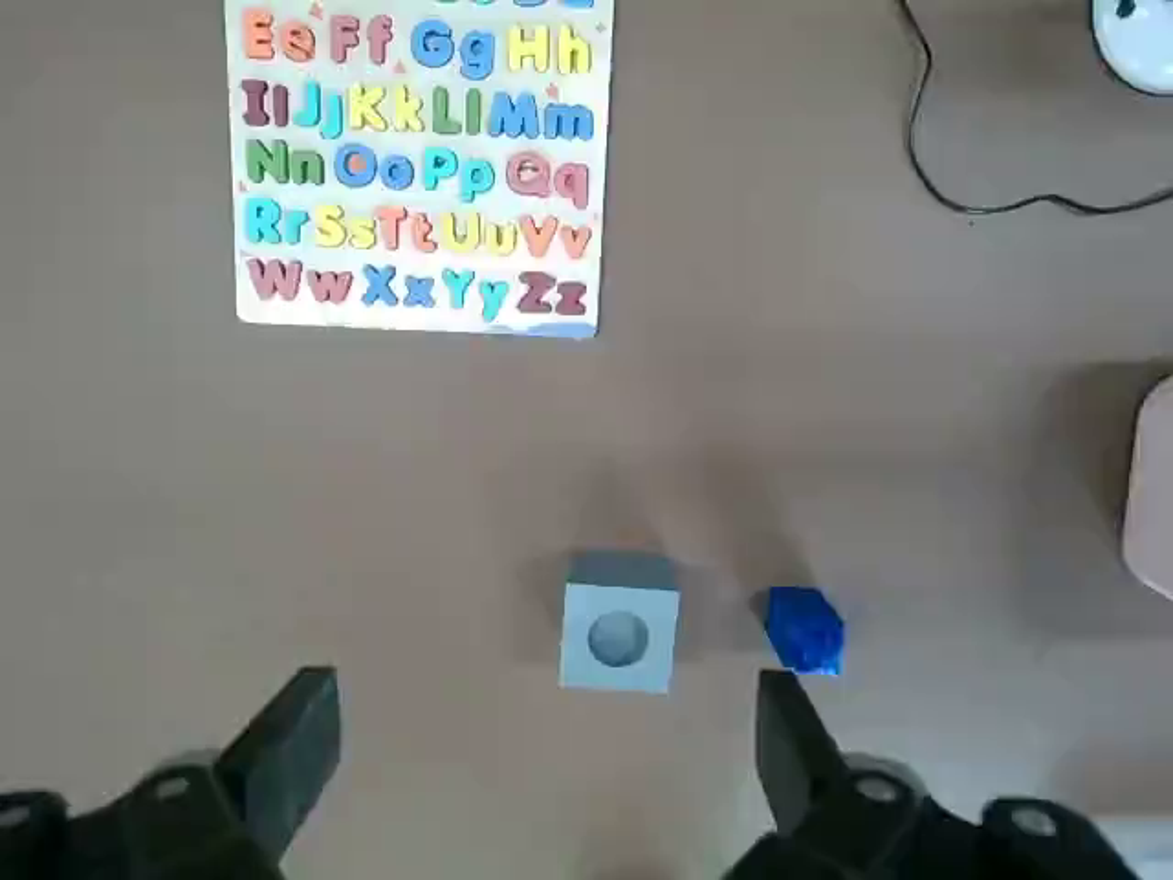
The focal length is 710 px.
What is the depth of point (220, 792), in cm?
9.6
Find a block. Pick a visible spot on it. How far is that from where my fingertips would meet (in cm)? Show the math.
Where the fingertips would meet: pixel (552, 681), depth ~ 15.6 cm
Block: pixel (620, 637), depth ~ 58.3 cm
Ahead = object depth - fingertip depth = 58.3 - 15.6 = 42.7 cm
Right of the fingertips ~ 3.3 cm
Down from the fingertips ~ 10.2 cm
Straight-line distance = sqrt(ahead**2 + right**2 + down**2) = sqrt(42.7**2 + 3.3**2 + 10.2**2) = 44.0 cm
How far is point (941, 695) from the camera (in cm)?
66.5
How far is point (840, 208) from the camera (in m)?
0.575
